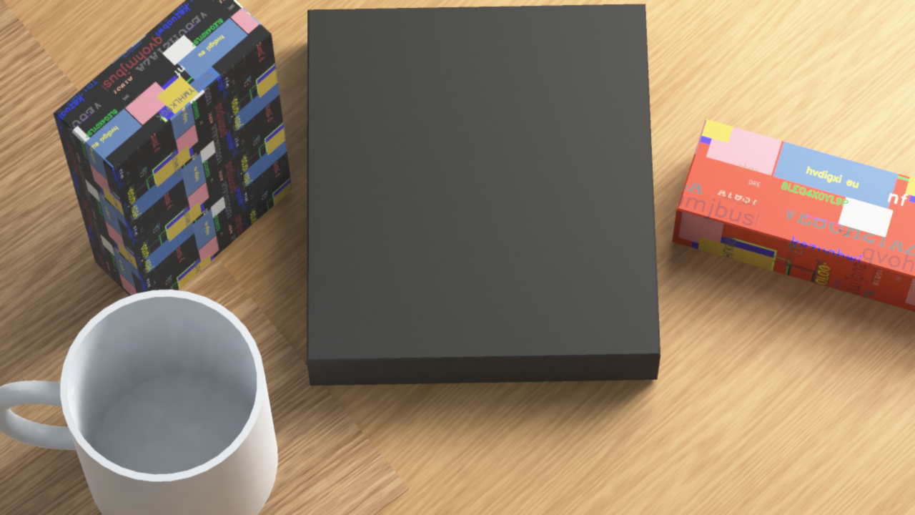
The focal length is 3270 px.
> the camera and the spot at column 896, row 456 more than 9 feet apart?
No
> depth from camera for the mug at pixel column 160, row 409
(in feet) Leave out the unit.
4.7
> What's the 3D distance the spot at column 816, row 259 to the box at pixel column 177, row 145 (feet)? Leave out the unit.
1.0
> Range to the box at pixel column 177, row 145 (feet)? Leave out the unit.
4.4
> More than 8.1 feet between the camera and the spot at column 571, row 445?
No
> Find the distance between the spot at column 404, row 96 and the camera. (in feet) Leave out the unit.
4.8
